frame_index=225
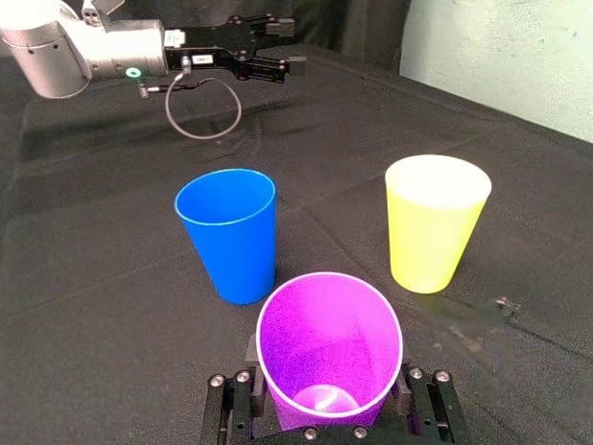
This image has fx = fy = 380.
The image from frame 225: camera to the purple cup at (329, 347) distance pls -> approx. 188 mm
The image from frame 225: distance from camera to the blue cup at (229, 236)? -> approx. 220 mm
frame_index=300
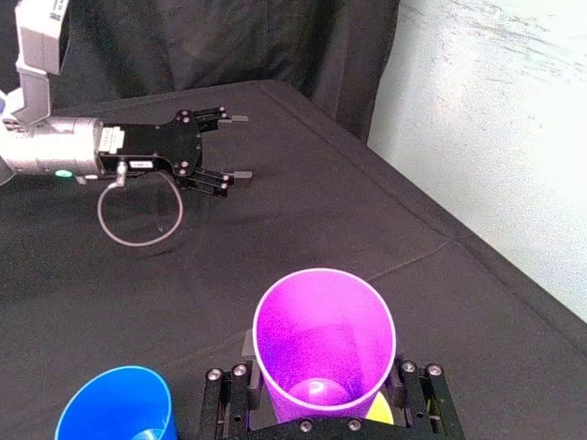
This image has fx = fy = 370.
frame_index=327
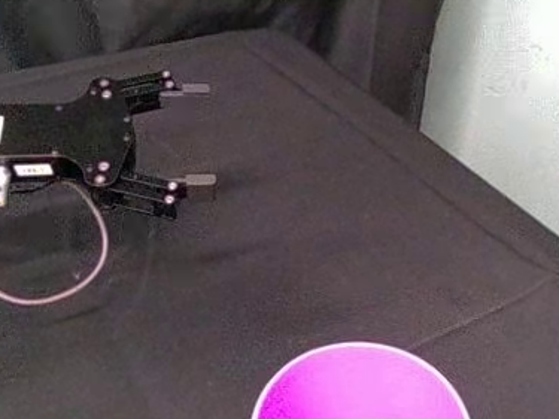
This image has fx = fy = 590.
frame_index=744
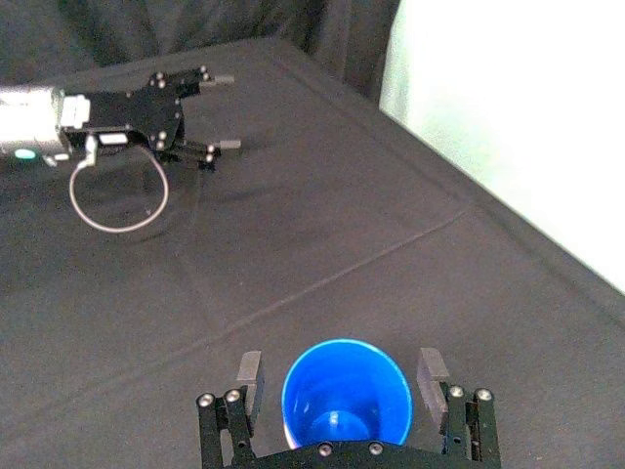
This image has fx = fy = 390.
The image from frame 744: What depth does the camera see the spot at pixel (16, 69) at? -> approx. 628 mm
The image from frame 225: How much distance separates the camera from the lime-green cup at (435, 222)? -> approx. 217 mm
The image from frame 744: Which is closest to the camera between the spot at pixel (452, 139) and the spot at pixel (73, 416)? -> the spot at pixel (73, 416)
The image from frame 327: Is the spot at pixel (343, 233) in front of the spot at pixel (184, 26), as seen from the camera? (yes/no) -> yes
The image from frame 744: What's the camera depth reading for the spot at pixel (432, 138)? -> approx. 900 mm
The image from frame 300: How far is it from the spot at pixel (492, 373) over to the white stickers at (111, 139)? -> approx. 425 mm
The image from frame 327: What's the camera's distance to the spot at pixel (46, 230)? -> approx. 500 mm
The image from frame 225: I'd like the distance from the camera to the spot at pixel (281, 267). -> approx. 300 mm
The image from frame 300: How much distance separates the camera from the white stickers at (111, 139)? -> approx. 365 mm
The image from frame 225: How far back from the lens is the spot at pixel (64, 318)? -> approx. 273 mm
